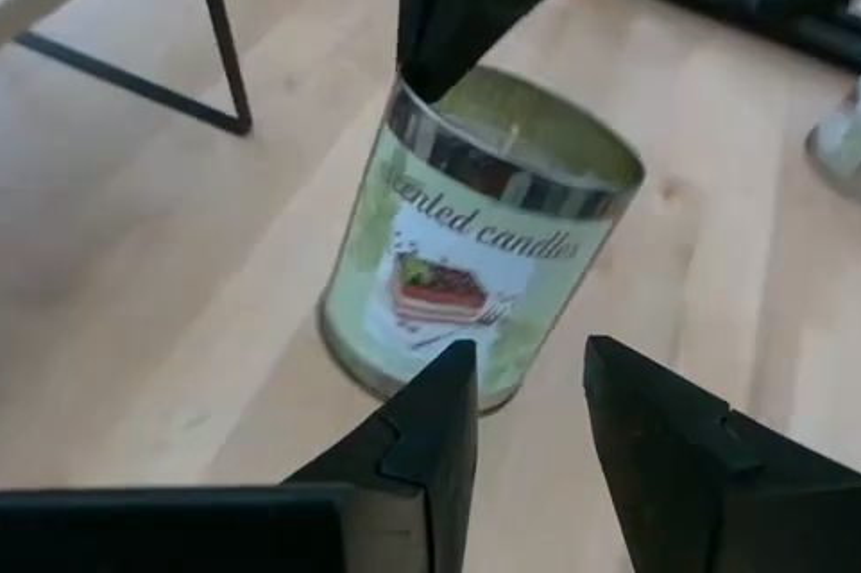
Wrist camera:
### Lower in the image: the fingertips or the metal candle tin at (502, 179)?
The fingertips.

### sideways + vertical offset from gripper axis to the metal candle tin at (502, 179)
0.4 cm to the left, 2.6 cm up.

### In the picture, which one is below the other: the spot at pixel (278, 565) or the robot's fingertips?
The spot at pixel (278, 565).

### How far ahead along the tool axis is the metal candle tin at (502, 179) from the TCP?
3.7 cm.

